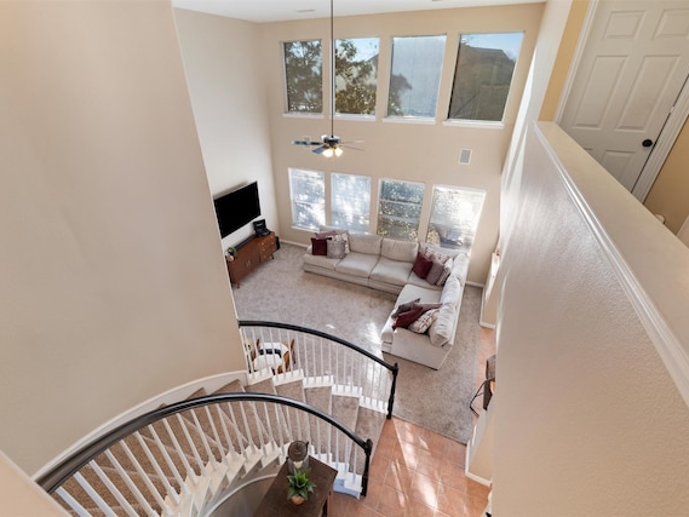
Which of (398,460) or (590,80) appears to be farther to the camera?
(398,460)

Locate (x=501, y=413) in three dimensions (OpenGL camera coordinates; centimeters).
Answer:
(98, -96, -206)

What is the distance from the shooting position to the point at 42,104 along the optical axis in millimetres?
1532

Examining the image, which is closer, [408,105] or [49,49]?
[49,49]

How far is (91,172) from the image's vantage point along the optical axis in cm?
179

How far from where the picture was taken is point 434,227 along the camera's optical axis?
264 inches

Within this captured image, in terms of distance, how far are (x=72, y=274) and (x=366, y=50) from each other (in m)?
5.77

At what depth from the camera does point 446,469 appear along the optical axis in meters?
3.54

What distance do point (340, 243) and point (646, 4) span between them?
5.07 metres

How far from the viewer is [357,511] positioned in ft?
10.2

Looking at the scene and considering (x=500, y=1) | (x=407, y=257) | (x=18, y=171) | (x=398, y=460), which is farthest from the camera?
(x=407, y=257)

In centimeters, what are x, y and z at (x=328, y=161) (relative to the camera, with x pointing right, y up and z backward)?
(-34, 204, -686)

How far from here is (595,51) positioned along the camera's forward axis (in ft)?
9.63

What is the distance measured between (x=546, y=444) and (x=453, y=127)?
18.2ft

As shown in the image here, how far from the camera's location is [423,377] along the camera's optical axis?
4648mm

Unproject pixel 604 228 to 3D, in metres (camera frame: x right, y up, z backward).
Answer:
(0.80, 0.09, -1.03)

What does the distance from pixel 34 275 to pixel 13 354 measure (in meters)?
0.42

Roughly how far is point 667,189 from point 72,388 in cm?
492

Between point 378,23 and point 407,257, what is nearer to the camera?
point 378,23

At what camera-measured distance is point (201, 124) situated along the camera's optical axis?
208 inches

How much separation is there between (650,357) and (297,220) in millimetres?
7540

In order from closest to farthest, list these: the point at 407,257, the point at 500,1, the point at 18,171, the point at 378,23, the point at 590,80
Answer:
1. the point at 18,171
2. the point at 590,80
3. the point at 500,1
4. the point at 378,23
5. the point at 407,257

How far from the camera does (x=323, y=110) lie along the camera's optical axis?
6377 millimetres
